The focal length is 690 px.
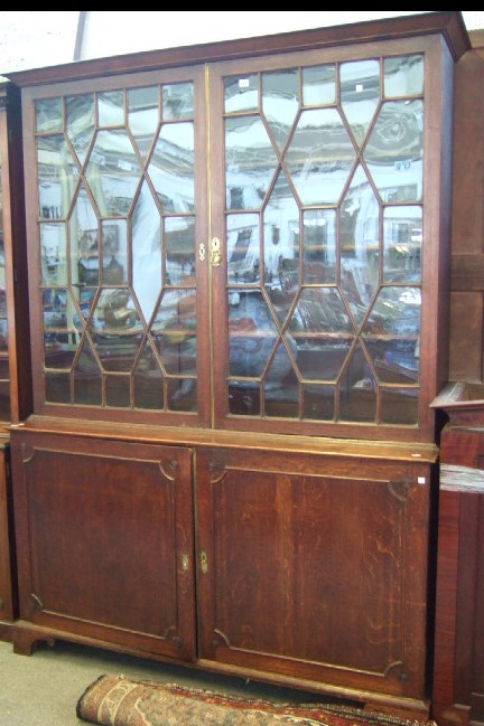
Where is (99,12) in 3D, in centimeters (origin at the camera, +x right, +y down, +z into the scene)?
(-55, -134, 262)

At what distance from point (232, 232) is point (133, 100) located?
0.51 m

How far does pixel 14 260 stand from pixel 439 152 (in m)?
1.40

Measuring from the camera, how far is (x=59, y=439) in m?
2.22

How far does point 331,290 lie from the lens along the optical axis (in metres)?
1.94

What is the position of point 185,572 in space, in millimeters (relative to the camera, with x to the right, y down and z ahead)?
(-172, 638, 2088)

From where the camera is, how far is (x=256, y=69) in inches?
76.0

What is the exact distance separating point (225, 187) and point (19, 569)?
1448mm

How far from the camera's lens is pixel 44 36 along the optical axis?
271 cm

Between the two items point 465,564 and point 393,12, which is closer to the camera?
point 465,564

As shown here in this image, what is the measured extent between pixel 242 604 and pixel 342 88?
1.50 m

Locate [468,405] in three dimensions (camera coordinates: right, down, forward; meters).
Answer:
(0.57, 0.11, 1.74)

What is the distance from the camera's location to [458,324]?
6.97ft

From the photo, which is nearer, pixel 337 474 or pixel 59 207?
pixel 337 474

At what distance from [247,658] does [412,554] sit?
62 centimetres

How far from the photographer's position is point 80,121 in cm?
217

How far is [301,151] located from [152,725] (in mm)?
1649

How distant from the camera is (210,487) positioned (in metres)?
2.04

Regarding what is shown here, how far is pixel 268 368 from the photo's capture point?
202cm

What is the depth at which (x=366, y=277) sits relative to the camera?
1.91m
